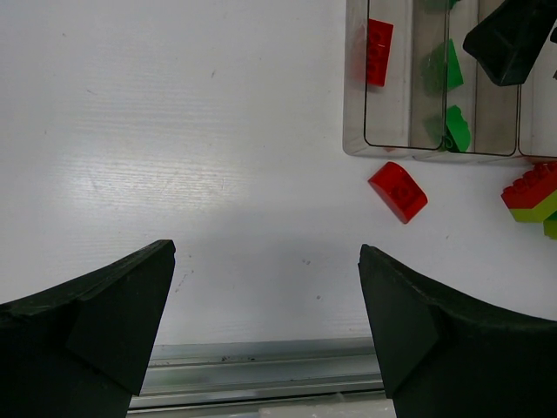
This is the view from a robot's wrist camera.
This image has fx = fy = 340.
If the photo is rotated 180 degrees, on which side of the yellow-green lego at (546,208) does the red lego at (392,182) appear, right or left?
a) right
b) left
a) right
If this photo were rotated 90 degrees clockwise, would the yellow-green lego at (546,208) end up below or above the red lego at (392,182)?
a) above
b) below
b) below
To crop the green lego at (432,65) out of the photo while keeping the yellow-green lego at (546,208), which edge should you trim from: top or bottom?
a) top
b) bottom
a) top
